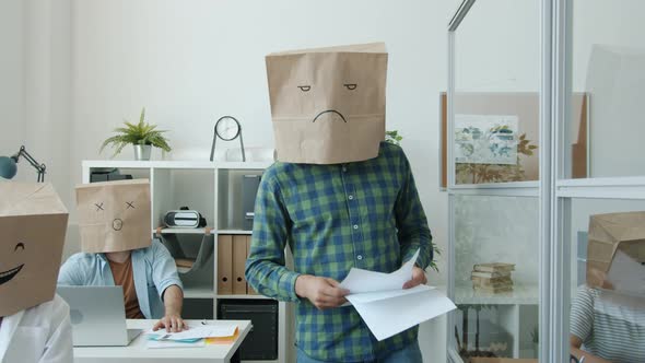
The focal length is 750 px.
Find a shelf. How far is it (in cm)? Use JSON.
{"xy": [175, 164], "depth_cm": 404.8}
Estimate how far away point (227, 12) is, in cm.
446.9
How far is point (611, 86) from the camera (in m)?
1.763
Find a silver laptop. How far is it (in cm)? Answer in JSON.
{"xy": [97, 316], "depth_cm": 269.9}
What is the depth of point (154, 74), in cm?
448.5
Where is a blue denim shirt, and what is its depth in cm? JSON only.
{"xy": [143, 274], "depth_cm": 317.7}
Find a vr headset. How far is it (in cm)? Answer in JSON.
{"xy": [184, 219], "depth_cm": 411.2}
